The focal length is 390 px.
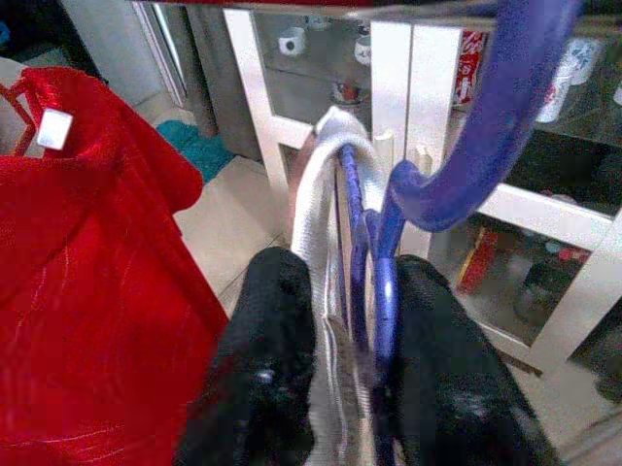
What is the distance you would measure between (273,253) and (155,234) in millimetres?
326

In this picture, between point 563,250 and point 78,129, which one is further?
point 563,250

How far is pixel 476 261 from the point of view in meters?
0.835

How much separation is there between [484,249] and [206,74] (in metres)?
1.008

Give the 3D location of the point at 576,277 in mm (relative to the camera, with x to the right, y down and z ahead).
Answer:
(433, 80, 640)

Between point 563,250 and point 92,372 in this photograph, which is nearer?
point 92,372

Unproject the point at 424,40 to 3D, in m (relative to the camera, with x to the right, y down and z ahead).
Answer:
(0.148, -0.247, 0.514)

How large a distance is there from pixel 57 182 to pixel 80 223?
0.135 feet

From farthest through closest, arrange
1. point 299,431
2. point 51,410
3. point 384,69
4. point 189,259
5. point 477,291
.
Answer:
1. point 477,291
2. point 384,69
3. point 189,259
4. point 51,410
5. point 299,431

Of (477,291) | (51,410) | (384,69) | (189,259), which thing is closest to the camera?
(51,410)

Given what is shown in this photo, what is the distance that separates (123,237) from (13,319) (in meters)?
0.113

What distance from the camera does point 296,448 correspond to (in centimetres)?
6.5

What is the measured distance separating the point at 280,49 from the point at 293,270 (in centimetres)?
79.0

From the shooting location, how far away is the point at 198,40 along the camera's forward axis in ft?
3.935

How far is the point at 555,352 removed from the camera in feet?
2.581

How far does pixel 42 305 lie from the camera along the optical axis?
0.264 m

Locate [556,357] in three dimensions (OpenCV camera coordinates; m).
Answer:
(0.494, 0.261, 0.791)

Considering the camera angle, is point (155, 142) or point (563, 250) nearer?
point (155, 142)

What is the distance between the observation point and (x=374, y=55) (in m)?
0.576

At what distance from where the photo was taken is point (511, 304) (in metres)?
0.836

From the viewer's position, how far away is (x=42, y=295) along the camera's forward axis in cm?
26.5

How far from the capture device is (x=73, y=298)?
11.25 inches

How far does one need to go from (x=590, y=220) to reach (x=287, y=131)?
558 mm
